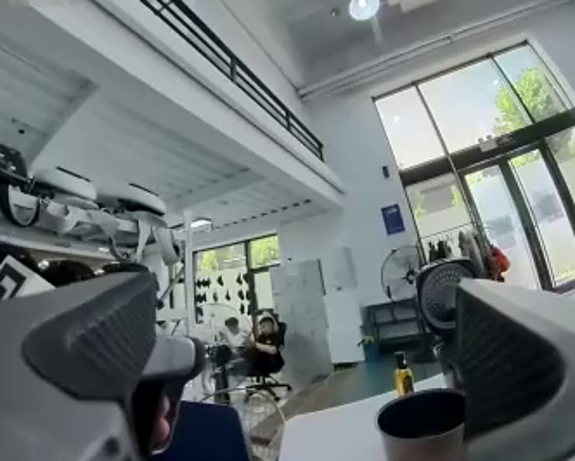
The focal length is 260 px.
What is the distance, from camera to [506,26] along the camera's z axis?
3.08 metres

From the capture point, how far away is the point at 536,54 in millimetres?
3040

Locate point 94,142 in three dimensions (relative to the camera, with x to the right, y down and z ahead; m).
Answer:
(-1.830, -0.710, 2.058)

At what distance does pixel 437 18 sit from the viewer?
3.50m

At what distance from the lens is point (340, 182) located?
13.918 feet

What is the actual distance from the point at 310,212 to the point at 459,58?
4.16 metres

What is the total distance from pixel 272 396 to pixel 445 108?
17.861 feet

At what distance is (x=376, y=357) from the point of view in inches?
138.01

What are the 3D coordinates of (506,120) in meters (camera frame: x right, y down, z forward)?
(3.878, -1.692, 3.433)

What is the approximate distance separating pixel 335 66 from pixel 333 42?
0.53 meters

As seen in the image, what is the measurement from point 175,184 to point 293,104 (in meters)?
2.58

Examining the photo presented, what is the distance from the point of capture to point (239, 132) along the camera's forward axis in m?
2.09

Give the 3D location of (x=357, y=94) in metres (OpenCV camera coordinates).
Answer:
(1.409, -2.654, 4.576)

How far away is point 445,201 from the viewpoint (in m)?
3.83

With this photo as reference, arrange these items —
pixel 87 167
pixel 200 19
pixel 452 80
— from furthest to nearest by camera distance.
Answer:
pixel 452 80, pixel 87 167, pixel 200 19

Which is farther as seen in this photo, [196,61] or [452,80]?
[452,80]

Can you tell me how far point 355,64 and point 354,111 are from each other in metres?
1.02

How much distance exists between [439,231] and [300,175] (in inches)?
96.77

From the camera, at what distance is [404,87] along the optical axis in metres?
4.35

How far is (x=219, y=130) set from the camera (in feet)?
6.04

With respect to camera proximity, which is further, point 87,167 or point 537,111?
point 537,111

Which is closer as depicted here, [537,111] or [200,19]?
[200,19]

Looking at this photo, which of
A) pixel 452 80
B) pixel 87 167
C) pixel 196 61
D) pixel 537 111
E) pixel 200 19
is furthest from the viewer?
pixel 452 80
